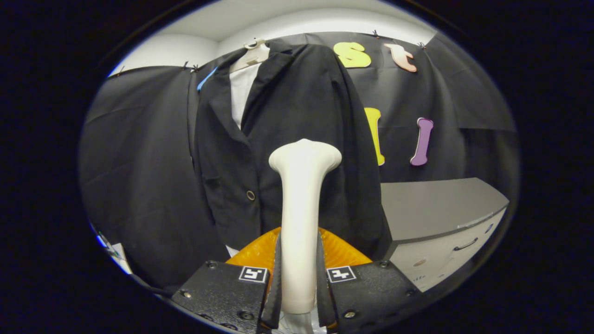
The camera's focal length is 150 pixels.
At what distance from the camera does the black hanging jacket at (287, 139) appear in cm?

28.0cm

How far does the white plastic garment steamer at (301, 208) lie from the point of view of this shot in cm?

12.8cm

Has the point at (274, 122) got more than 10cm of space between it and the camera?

yes

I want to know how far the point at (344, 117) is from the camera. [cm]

27.0cm

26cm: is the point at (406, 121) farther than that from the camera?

yes

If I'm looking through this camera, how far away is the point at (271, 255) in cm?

8.9cm

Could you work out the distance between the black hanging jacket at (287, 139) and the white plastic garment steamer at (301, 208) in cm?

18.7cm

